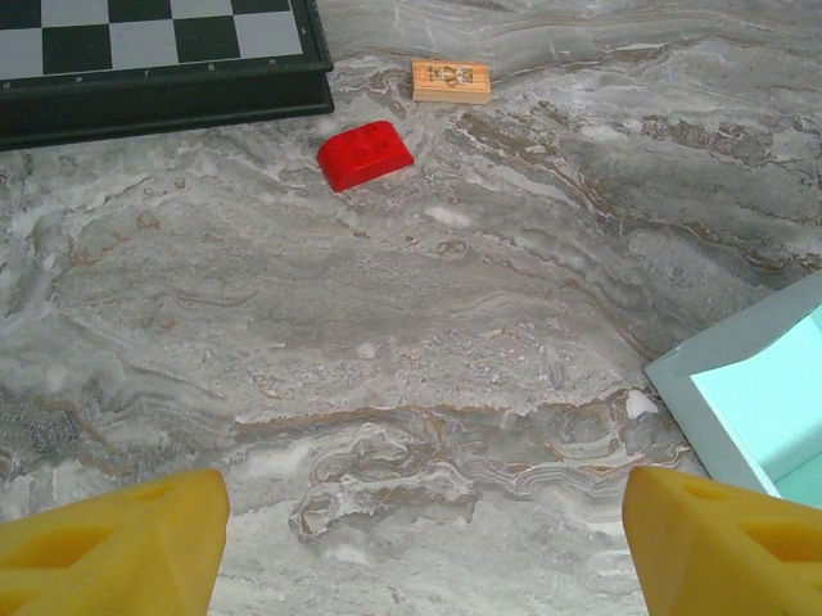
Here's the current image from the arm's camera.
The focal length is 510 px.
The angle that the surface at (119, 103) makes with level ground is 86°.
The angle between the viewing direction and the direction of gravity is 22°.
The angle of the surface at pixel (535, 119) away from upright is 90°.
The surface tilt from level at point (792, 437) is 1°.
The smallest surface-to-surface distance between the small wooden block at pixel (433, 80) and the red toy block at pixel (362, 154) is 0.043 metres.
